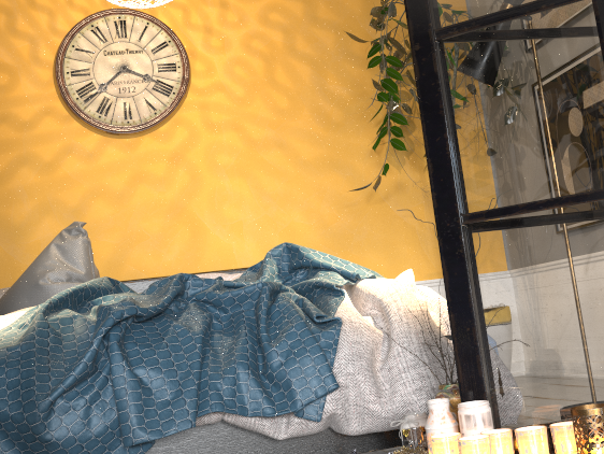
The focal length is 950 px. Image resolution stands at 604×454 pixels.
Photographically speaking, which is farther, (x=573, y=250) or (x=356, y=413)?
(x=356, y=413)

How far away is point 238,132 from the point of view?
17.7 ft

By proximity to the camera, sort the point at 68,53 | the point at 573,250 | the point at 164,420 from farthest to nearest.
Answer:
the point at 68,53, the point at 164,420, the point at 573,250

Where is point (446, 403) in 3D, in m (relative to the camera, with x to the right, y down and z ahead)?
(0.39, 0.48, 2.64)

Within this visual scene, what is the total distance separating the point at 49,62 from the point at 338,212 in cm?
180

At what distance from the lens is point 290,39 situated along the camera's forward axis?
552 centimetres

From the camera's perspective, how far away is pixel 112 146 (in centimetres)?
524

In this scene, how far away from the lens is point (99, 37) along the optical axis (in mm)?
5253

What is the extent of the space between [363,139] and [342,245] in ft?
2.10

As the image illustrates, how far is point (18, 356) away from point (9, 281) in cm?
224

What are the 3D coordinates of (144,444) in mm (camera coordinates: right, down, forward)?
(-454, 625, 2878)

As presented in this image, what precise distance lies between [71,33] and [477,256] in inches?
130

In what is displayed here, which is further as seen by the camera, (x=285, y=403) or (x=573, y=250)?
(x=285, y=403)

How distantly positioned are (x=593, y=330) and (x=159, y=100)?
3331mm

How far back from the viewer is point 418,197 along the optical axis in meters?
5.56

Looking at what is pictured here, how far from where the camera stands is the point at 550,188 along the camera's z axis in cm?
258

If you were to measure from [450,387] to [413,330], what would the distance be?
0.97 feet

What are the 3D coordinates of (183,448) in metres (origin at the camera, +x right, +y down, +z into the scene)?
(-0.36, 0.67, 3.02)

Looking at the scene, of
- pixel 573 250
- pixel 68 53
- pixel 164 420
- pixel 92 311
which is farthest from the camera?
pixel 68 53

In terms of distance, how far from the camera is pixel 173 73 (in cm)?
531

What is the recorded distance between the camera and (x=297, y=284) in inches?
136

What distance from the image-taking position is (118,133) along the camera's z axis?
5.23 m

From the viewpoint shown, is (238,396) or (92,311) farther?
(92,311)
